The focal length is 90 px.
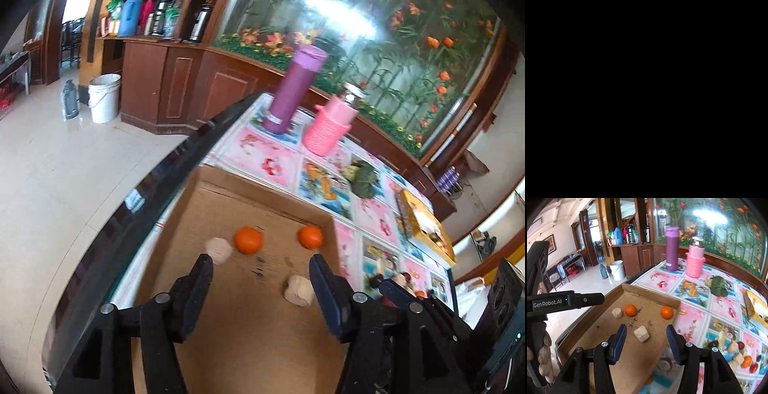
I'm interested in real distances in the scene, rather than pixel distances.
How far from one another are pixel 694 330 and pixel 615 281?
1.920 meters

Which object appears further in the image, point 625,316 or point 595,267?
point 595,267

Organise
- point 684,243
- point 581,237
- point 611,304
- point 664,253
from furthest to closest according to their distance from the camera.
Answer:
point 581,237
point 664,253
point 684,243
point 611,304

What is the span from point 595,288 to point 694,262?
6.595 ft

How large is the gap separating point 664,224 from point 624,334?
1493 millimetres

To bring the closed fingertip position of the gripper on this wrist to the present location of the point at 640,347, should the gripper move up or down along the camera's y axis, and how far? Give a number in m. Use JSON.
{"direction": "down", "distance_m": 0.061}

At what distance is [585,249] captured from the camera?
8.456 ft

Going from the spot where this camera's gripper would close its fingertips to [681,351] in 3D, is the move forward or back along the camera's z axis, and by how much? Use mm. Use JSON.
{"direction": "back", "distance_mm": 60}

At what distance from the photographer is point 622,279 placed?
1.920 meters

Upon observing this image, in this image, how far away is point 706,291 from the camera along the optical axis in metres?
0.303

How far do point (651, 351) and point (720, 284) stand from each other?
0.337m

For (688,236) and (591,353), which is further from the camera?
(688,236)

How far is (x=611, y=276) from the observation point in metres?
2.116

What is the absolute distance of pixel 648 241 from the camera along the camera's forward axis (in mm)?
1325

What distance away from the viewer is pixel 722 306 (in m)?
0.241

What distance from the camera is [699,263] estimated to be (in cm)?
32.0

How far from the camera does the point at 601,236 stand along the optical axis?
1591 millimetres

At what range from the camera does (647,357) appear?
0.545 feet

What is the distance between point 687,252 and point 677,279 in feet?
3.111

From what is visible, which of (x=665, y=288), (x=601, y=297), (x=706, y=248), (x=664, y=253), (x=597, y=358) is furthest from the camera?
(x=664, y=253)

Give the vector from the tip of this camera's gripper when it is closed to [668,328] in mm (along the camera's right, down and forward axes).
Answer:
(27, -4, -20)

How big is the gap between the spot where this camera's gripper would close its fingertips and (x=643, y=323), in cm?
10.0

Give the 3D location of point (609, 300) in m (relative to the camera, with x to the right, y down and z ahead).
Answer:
(-0.120, -0.005, 0.284)

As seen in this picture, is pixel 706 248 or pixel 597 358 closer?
pixel 597 358

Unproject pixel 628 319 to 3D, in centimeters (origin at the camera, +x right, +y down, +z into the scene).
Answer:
(-4.6, 4.5, 23.9)

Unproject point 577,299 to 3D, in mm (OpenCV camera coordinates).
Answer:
(-77, -3, 84)

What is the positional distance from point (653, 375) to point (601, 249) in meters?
4.647
